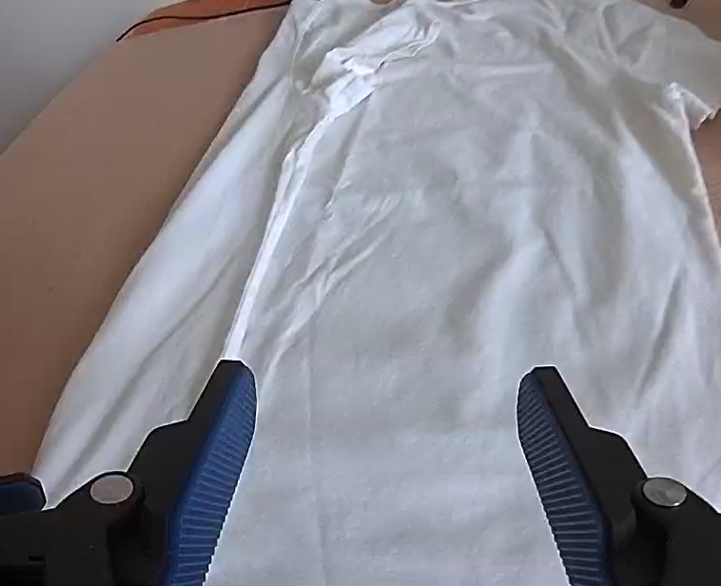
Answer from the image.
<question>What's the camera depth reading for the spot at (95, 67), in cm? Format: JSON</question>
<answer>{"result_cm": 61.6}</answer>
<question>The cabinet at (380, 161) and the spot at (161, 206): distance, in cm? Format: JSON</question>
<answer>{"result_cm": null}</answer>
<question>Where in the image do you see a white T-shirt, and how far from the camera (in cm)? Format: JSON</question>
<answer>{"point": [473, 272], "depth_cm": 27.8}</answer>
<question>Tell me the distance from the viewpoint to the spot at (44, 414). (in cm) Format: JSON</question>
<answer>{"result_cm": 29.2}</answer>
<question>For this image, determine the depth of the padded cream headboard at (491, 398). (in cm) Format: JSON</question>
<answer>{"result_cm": null}</answer>
